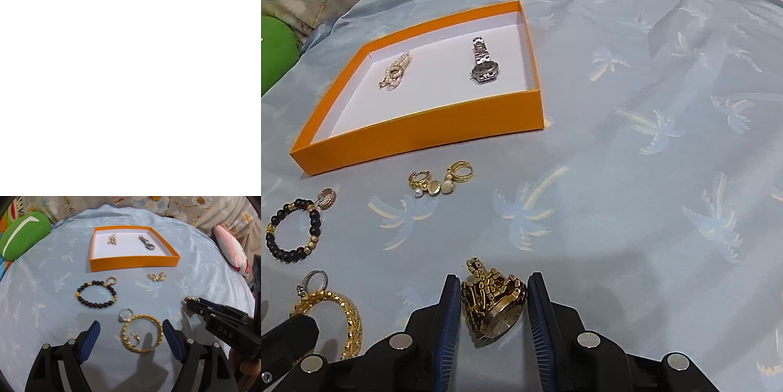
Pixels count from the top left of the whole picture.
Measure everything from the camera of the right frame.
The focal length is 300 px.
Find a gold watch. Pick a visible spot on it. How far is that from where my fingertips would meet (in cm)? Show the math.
Where the fingertips would meet: pixel (497, 293), depth ≈ 12.9 cm
Gold watch: pixel (493, 304), depth ≈ 12.0 cm
Ahead = object depth − fingertip depth = 12.0 − 12.9 = -0.9 cm
Right of the fingertips ≈ -0.2 cm
Down from the fingertips ≈ 0.2 cm
Straight-line distance = √(ahead² + right² + down²) = √((-0.9)² + (-0.2)² + 0.2²) = 0.9 cm
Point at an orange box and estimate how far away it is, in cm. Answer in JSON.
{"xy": [421, 137], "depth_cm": 19.8}
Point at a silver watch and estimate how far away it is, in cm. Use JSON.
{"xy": [483, 61], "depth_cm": 25.2}
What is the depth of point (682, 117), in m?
0.17
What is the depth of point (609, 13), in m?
0.27
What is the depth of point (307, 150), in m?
0.20
